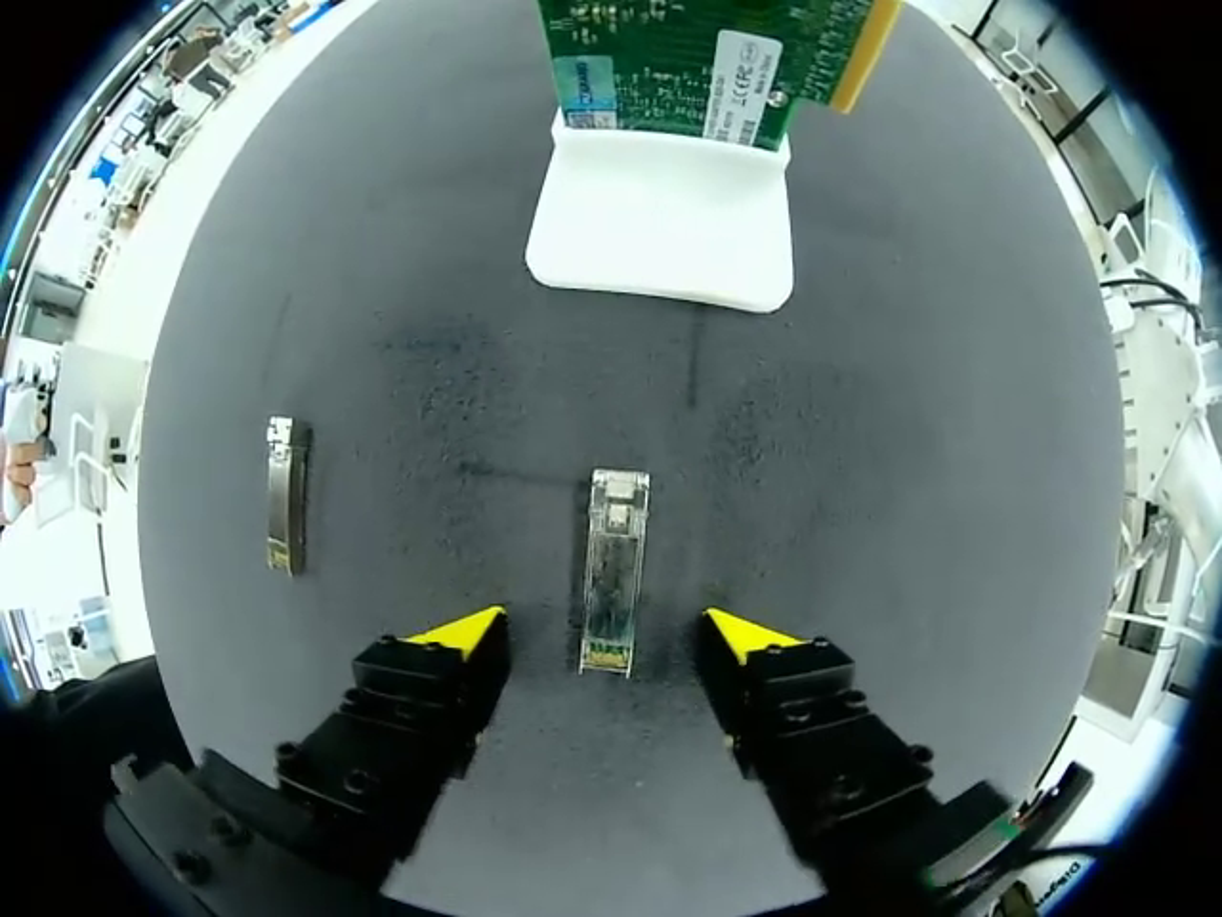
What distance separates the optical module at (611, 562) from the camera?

Roughly 10.4 centimetres from the viewpoint.

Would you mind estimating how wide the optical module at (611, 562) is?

I'd estimate 1.5 centimetres.

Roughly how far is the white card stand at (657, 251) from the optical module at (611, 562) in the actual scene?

That's roughly 8.9 centimetres.

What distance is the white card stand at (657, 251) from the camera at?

The white card stand at (657, 251) sits about 10.6 centimetres away.

